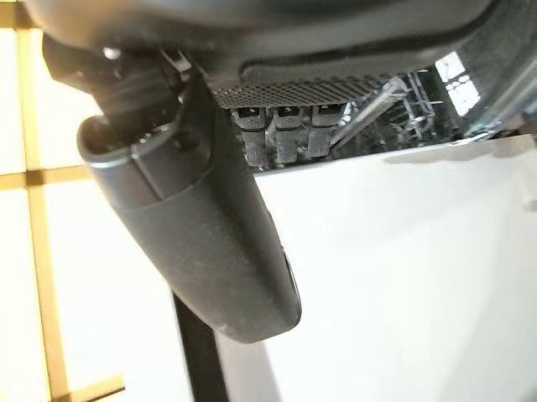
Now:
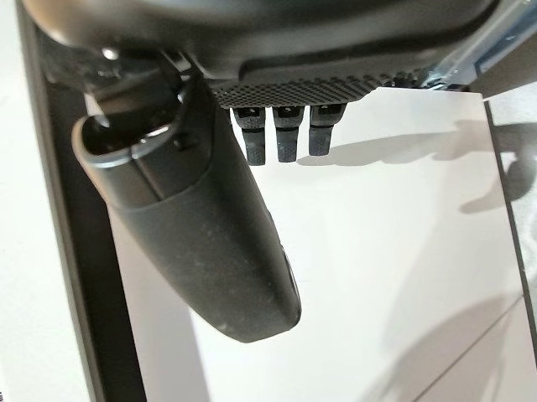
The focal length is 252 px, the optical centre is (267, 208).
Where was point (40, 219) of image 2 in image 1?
[166, 314]
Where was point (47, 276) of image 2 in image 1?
[172, 362]
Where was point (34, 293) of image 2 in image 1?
[164, 377]
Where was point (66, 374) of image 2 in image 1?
out of view
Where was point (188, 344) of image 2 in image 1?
out of view
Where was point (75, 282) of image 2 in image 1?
[190, 365]
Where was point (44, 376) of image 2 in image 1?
out of view
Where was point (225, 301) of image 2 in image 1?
on the gripper
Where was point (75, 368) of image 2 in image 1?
out of view
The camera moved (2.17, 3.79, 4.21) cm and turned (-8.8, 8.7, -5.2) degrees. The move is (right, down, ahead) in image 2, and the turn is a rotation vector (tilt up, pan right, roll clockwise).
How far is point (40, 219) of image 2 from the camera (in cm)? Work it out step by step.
In image 1: (166, 314)
Lens distortion: small
Corrected for the turn = (166, 314) rotated by (8.8, -8.7, 5.2) degrees = (117, 266)
Parallax in x = 117 - 40 = 77 px
Pixels from centre = 117 - 267 = -150 px
Depth = (focal length * move right - pixels from centre * move ahead) / parallax = (252 * 2.17 - (-150) * 4.21) / 77 = (546.84 - (-631.5)) / 77 = 1178.34 / 77 = 15.3 cm
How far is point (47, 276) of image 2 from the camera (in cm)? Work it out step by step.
In image 1: (172, 362)
Lens distortion: small
Corrected for the turn = (172, 362) rotated by (8.8, -8.7, 5.2) degrees = (123, 311)
Parallax in x = 123 - 47 = 76 px
Pixels from centre = 123 - 267 = -144 px
Depth = (focal length * move right - pixels from centre * move ahead) / parallax = (252 * 2.17 - (-144) * 4.21) / 76 = (546.84 - (-606.24)) / 76 = 1153.08 / 76 = 15.2 cm
